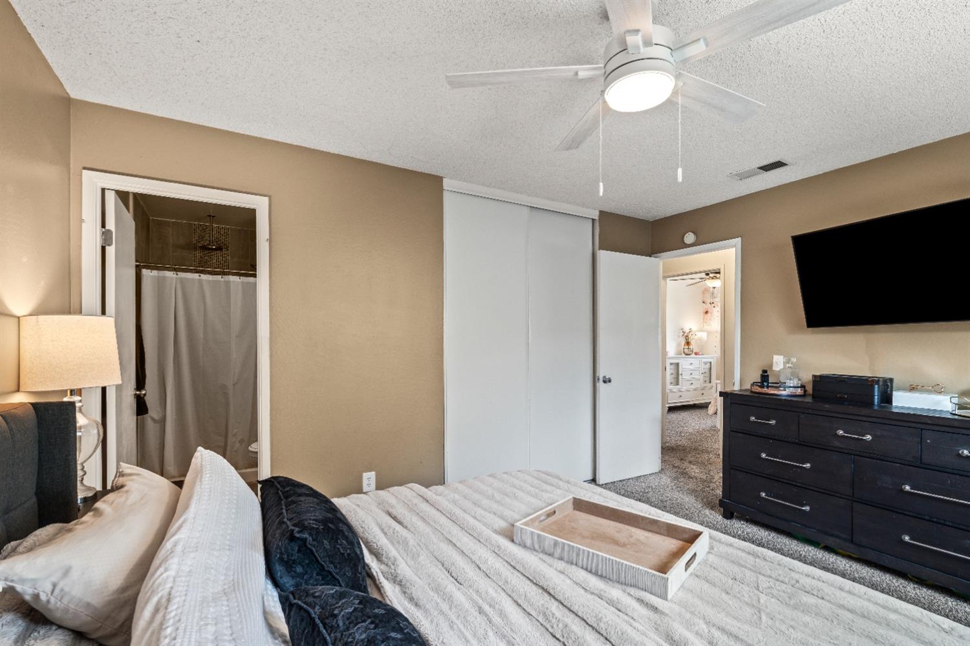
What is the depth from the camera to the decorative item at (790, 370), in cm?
308.0
